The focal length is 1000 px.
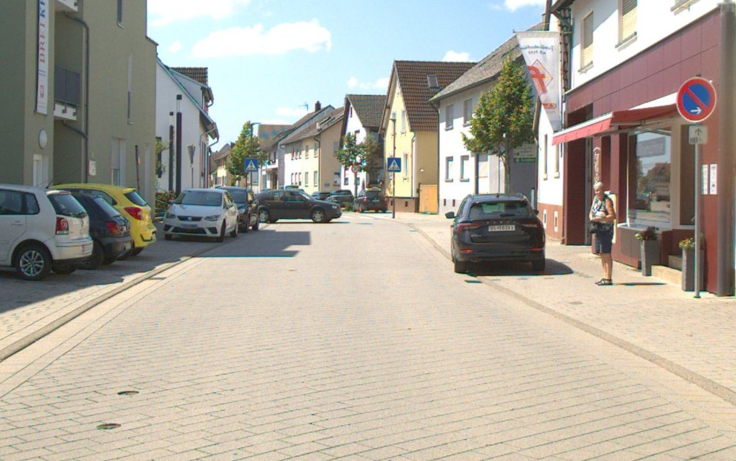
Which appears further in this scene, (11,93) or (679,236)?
(11,93)

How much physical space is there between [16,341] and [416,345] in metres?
3.92

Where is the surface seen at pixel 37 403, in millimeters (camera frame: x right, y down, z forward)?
(-2327, 1162, 7035)

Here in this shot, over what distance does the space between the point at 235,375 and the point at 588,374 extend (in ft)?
9.77

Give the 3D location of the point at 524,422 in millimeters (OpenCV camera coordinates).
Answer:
(1040, 1212, 6800)

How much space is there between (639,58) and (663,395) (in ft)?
42.8

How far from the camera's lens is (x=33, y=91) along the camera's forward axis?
24786 mm

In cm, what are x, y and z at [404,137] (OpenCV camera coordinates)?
(244, -599, 6821)

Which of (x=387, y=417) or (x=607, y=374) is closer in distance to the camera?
(x=387, y=417)

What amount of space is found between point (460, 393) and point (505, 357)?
1.92 m

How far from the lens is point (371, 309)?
12.8m

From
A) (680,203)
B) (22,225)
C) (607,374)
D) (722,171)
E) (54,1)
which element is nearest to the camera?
(607,374)

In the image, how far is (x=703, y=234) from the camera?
15441mm

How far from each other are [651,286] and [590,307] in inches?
111

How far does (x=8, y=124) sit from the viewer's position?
2437cm

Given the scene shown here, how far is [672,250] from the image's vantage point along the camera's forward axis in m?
18.0

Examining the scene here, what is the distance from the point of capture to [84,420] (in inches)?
259

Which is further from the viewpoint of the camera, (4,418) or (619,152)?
(619,152)

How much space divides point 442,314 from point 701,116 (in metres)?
4.98

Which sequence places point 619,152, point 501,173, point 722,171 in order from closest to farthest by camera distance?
point 722,171 < point 619,152 < point 501,173

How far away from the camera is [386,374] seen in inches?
325

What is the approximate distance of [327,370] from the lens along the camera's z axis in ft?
27.1

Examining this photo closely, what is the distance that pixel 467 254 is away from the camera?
1906 centimetres
